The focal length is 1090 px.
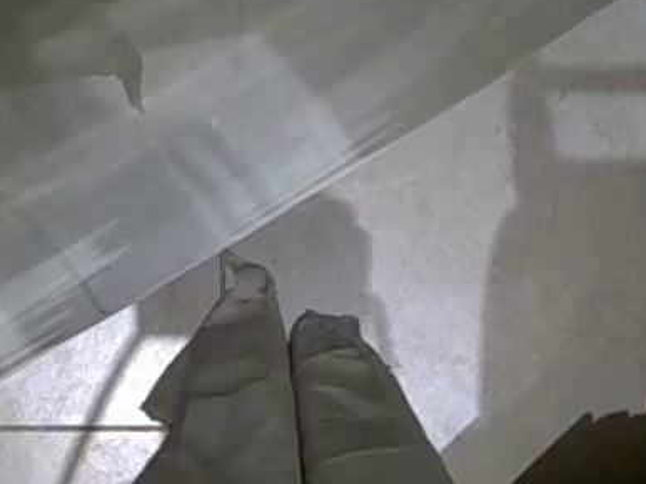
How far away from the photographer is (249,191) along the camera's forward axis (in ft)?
2.14

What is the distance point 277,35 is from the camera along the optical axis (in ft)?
2.17

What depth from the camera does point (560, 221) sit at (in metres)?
0.68

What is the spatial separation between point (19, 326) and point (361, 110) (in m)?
0.24

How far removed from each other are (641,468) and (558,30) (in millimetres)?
267

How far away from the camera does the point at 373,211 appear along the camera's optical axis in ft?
2.17

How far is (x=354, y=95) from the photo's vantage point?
2.181 feet

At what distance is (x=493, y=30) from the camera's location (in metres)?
0.68

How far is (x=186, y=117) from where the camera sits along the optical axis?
0.65 m

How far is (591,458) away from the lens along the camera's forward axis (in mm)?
671

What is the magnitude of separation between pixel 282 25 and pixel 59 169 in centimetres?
15.6

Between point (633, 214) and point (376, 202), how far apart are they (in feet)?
0.51

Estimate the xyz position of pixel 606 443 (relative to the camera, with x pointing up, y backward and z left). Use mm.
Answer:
(-123, -672, -170)

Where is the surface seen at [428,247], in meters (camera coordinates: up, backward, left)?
(-0.005, -0.665, -0.060)

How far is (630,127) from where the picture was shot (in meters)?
0.69

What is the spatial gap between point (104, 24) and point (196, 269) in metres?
0.15

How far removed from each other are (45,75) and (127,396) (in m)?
0.20

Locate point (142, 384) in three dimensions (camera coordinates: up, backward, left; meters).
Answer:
(-0.086, -0.639, 0.109)
